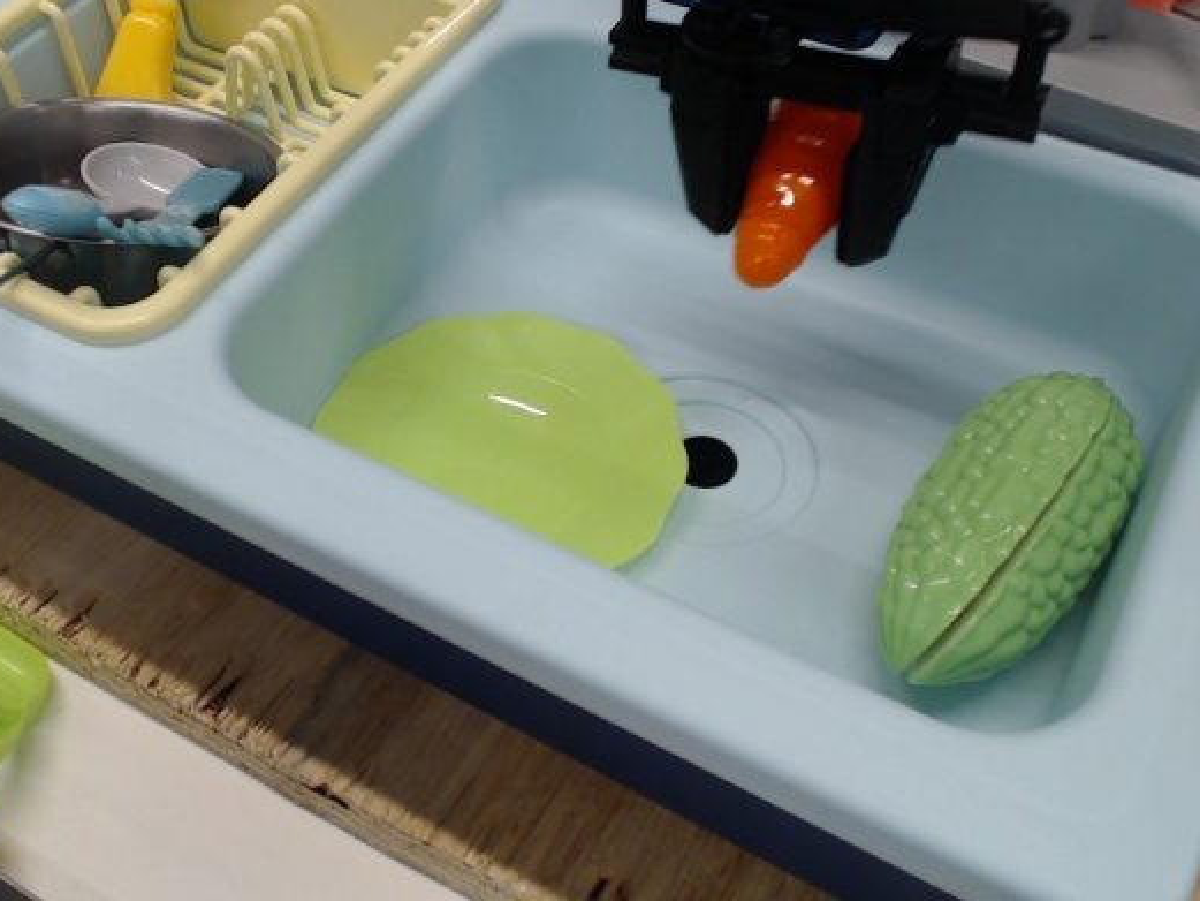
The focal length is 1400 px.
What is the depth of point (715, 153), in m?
0.339
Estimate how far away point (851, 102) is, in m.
0.323
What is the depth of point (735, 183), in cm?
35.4
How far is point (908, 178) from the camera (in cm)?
31.8
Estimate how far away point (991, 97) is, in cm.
30.7
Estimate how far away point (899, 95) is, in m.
0.307
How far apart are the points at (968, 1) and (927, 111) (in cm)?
2.5
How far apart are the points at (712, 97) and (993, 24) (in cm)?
6.4
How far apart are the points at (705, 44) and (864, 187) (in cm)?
5.0
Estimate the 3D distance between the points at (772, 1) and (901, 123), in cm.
3.9
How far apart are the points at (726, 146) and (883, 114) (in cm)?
4.0
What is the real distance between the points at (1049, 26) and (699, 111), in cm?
7.9
